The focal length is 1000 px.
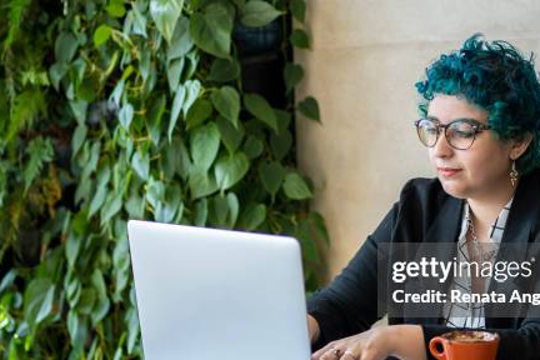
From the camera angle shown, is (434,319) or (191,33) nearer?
(434,319)

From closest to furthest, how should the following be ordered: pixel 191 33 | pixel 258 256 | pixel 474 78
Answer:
pixel 258 256, pixel 474 78, pixel 191 33

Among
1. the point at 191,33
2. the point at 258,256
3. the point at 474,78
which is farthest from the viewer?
the point at 191,33

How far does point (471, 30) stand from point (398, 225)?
2.31ft

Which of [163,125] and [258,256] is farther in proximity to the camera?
[163,125]

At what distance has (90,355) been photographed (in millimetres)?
3192

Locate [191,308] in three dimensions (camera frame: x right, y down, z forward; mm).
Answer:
(-127, 208, 1633)

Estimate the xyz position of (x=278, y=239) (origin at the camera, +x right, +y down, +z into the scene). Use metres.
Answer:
(0.01, 0.09, 1.45)

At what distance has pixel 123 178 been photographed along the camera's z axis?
3.05 metres

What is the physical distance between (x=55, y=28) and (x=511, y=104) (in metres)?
1.73

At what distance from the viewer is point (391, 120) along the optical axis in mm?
2874

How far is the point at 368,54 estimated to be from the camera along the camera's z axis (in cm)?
291

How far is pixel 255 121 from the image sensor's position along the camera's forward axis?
3.02 meters

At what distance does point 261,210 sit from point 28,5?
105 cm

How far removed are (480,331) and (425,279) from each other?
51cm

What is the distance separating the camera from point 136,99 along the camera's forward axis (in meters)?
2.99

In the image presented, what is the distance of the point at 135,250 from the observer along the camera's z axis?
171 cm

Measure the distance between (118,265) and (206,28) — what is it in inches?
30.4

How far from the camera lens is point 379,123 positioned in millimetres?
2909

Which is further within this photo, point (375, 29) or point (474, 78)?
point (375, 29)

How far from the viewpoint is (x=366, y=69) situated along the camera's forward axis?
2920 mm

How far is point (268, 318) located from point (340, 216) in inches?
62.0

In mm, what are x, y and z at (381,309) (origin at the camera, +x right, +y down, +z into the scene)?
(249, 288, 2220)
